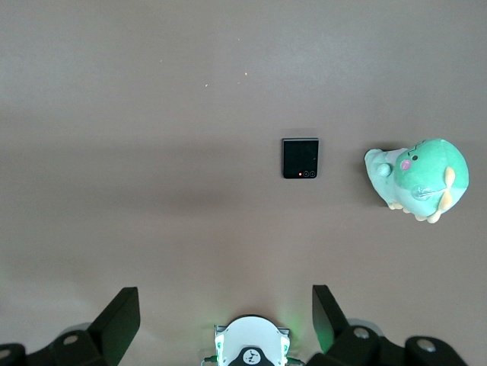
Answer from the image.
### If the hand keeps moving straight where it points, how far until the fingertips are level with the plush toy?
28.7 centimetres.

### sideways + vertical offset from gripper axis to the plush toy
28.4 centimetres right, 3.4 centimetres up.

